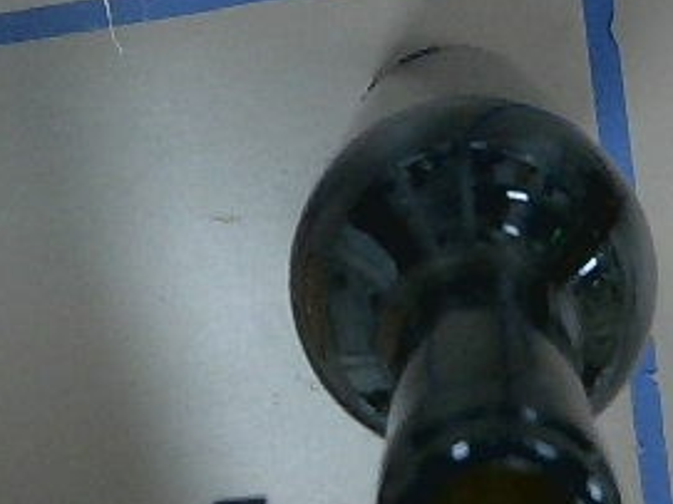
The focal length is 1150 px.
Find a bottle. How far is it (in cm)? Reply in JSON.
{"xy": [470, 252], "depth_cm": 19.4}
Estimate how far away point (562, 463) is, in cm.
12.9
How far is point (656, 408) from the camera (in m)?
0.387
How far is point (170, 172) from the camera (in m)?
0.375
